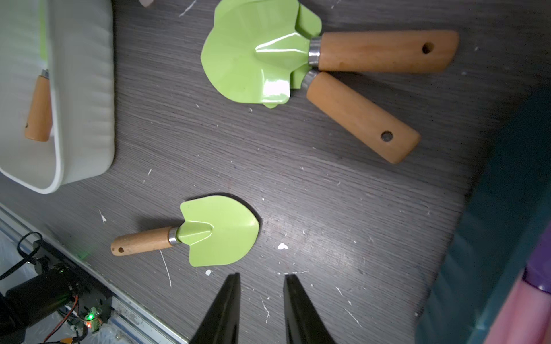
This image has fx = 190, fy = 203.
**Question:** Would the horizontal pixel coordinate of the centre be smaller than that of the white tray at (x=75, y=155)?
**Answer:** No.

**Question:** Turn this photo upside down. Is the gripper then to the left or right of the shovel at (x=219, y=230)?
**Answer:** Left.

